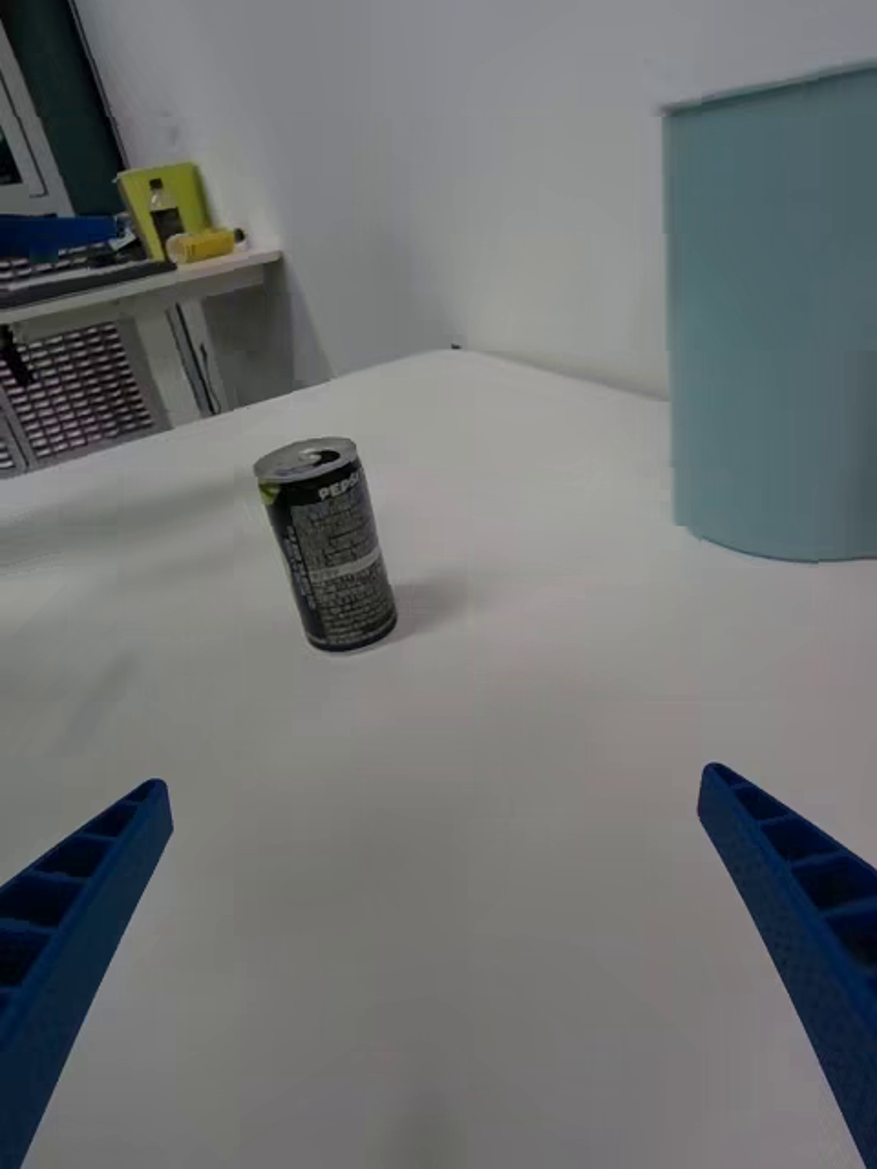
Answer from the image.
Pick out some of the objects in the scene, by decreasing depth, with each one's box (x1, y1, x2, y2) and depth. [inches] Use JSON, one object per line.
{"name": "yellow box", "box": [117, 163, 212, 259], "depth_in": 72.1}
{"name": "yellow bottle", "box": [166, 228, 245, 265], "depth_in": 65.8}
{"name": "black keyboard", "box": [0, 261, 175, 309], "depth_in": 61.4}
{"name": "black soda can", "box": [254, 438, 396, 652], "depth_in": 13.4}
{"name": "light blue bin", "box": [663, 64, 877, 561], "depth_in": 12.1}
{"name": "blue plastic object", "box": [0, 780, 172, 1169], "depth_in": 3.5}

